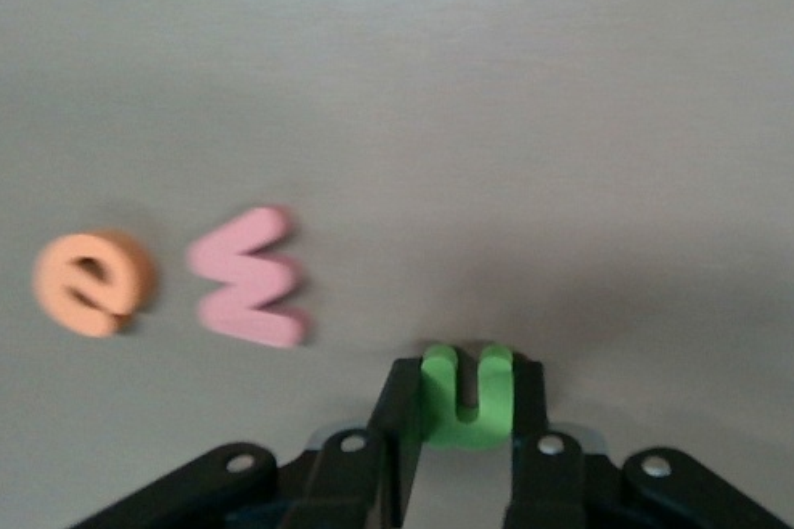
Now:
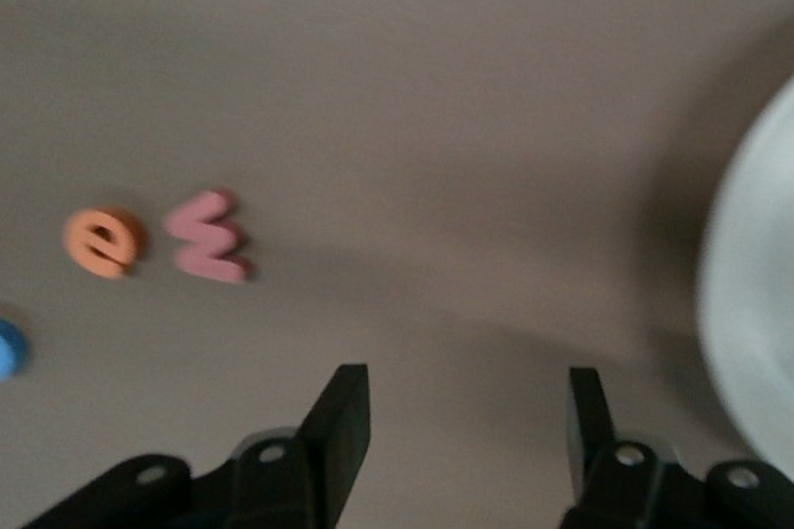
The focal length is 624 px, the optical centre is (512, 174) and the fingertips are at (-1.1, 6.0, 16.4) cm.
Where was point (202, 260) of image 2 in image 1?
[239, 311]
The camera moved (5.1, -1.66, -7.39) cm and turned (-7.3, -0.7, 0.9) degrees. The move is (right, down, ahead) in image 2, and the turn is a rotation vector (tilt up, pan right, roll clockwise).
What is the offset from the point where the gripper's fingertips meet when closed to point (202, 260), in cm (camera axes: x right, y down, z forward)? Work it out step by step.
Match in image 1: (239, 311)
Lens distortion: small
Corrected for the turn = (239, 311) rotated by (7.3, 0.7, -0.9) degrees = (255, 233)
Shift in x = 255 - 202 = 53 px
Pixels from centre = 255 - 512 = -257 px
Depth = (focal length · move right - pixels from centre · move ahead) / shift = (624 · 5.1 - (-257) · (-7.39)) / 53 = (3182.4 - 1899.23) / 53 = 1283.17 / 53 = 24.2 cm
Right of the camera = (x - centre x) · depth / focal length = (202 - 512) · 24.2 / 624 = -12.0 cm
Down from the camera = (y - centre y) · depth / focal length = (260 - 174) · 24.2 / 624 = 3.3 cm
From the fingertips = (right, down, depth) - fingertips = (-12.0, 3.3, 24.2) - (-1.1, 6.0, 16.4) = (-10.9, -2.7, 7.8) cm
Between the fingers? no
